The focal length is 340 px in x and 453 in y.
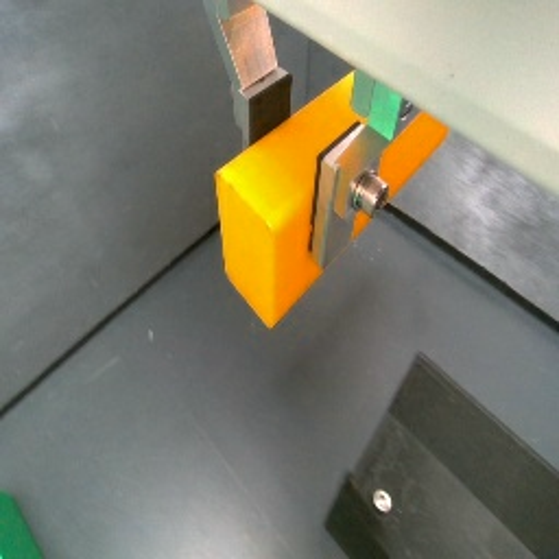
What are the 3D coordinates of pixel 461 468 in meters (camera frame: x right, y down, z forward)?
(0.126, 0.093, 0.226)

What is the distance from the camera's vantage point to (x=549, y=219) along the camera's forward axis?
28.9cm

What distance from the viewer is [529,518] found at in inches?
8.16

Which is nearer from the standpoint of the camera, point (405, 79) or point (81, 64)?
point (405, 79)

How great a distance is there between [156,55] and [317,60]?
0.614 ft

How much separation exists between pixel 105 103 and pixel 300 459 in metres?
0.266

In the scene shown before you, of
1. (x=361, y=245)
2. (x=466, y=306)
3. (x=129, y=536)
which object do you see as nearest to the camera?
(x=129, y=536)

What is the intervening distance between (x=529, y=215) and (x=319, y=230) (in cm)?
27.1

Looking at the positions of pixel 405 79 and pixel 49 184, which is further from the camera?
pixel 49 184

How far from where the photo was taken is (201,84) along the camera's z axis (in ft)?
1.092

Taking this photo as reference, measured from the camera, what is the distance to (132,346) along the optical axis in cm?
28.5

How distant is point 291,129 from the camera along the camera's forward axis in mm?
137

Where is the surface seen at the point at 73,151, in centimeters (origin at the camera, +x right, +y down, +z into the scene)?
(-16.2, -7.9, 27.5)

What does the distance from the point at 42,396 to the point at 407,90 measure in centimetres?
29.9

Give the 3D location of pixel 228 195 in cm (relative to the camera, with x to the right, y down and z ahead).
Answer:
(-1.7, -2.4, 12.7)

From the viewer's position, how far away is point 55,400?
26.2cm

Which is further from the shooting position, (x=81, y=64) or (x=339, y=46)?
(x=81, y=64)

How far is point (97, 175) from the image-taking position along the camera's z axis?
0.284 metres

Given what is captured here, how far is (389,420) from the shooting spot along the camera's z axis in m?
0.247

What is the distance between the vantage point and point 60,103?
0.885 feet

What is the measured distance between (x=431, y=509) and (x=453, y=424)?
4.4cm

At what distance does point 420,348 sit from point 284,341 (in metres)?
0.113

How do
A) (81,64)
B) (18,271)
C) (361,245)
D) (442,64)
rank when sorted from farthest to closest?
(361,245) > (81,64) > (18,271) > (442,64)
